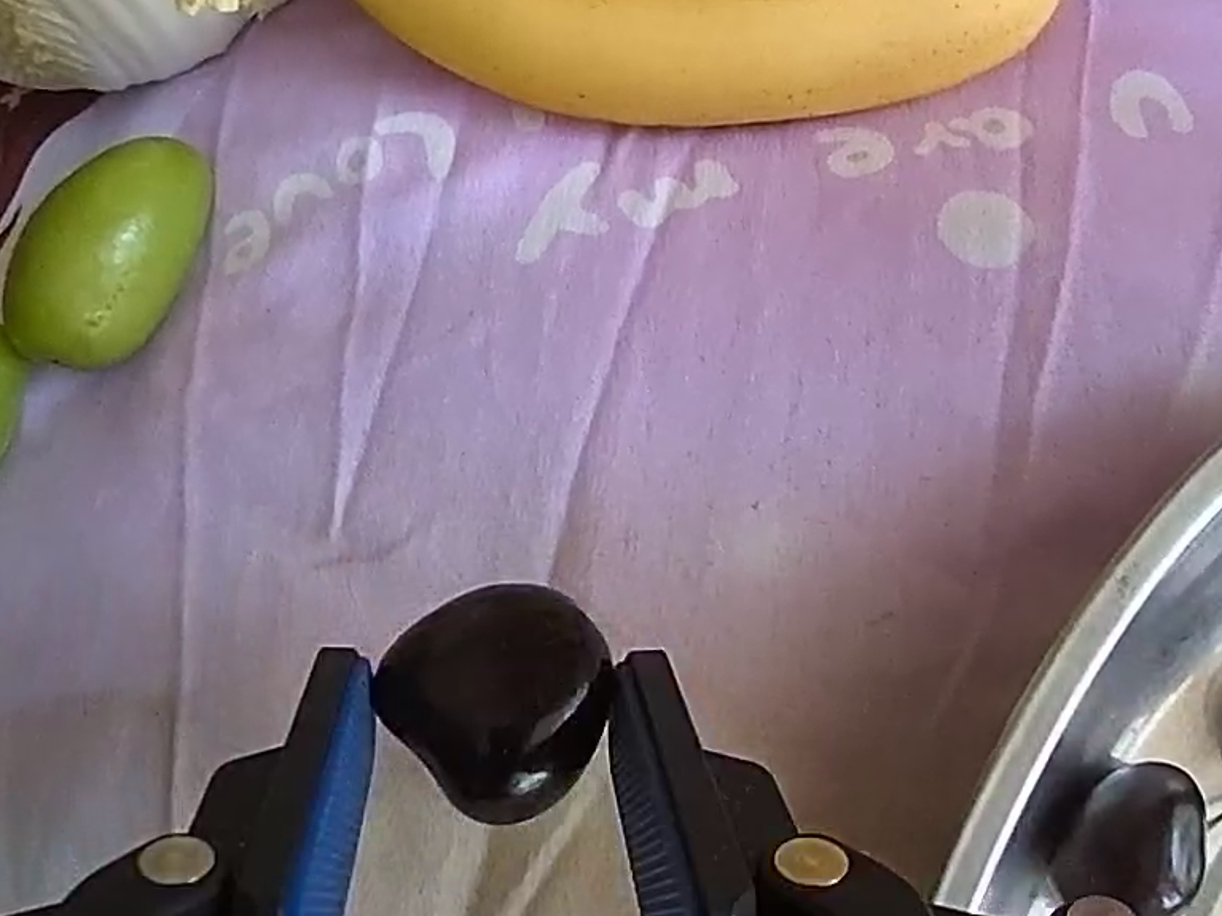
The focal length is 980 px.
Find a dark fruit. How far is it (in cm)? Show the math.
Pixel: (502, 687)
Edges: (425, 766), (589, 619)
Apparent size = √((589 − 425)² + (766 − 619)²) = 220 px
Physical size ≈ 2.8 cm
Distance = focal length × physical size ÷ apparent size = 980 × 2.8 ÷ 220 = 12.5 cm
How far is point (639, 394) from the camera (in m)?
0.176
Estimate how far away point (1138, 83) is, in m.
0.175
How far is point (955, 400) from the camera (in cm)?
16.0
